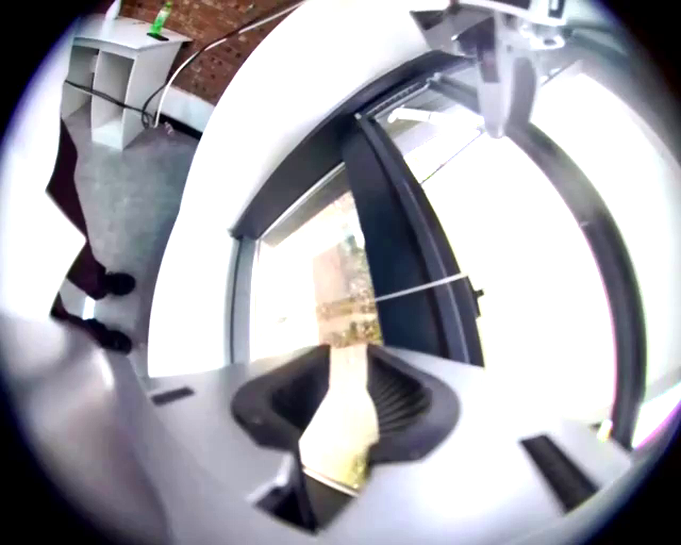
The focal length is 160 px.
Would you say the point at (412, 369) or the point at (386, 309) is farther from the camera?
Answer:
the point at (386, 309)
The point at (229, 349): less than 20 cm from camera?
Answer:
nope
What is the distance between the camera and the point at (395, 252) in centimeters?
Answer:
18.5 cm
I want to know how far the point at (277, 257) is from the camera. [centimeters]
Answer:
79.9 cm
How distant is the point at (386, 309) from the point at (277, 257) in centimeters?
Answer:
73.8 cm
